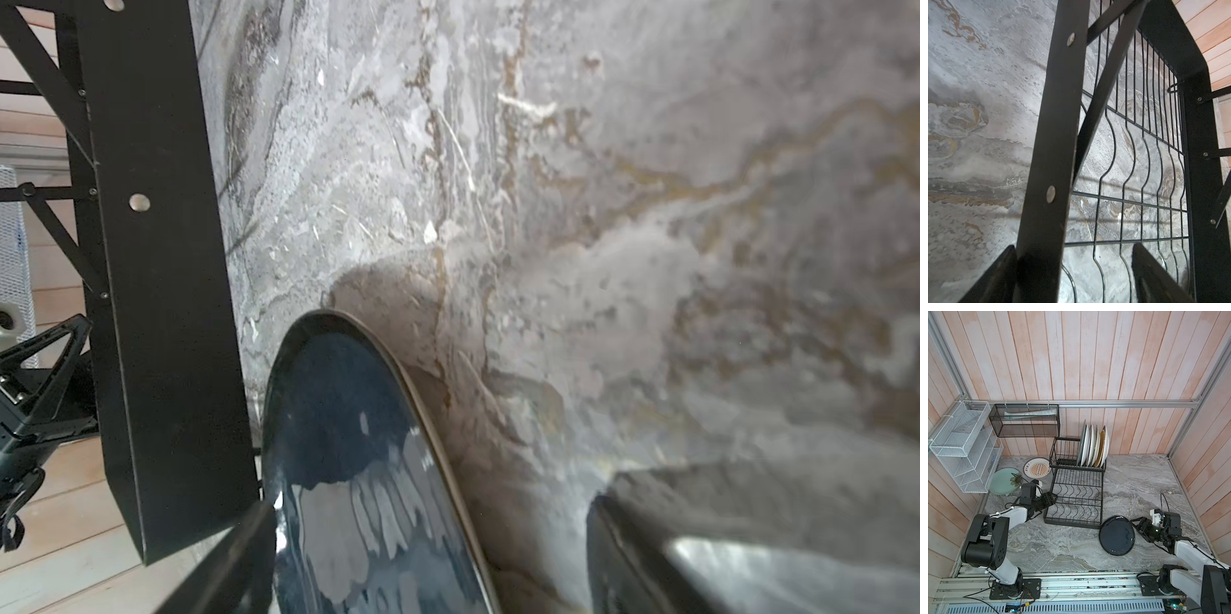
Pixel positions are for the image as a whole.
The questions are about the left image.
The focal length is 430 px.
right of the claw: the round black glazed plate near 371,499?
[A] Yes [B] No
Answer:
B
In the approach direction, what's the distance between the fingertips and the round black glazed plate near 371,499?
[A] 4.0 cm [B] 2.4 cm
Answer:
A
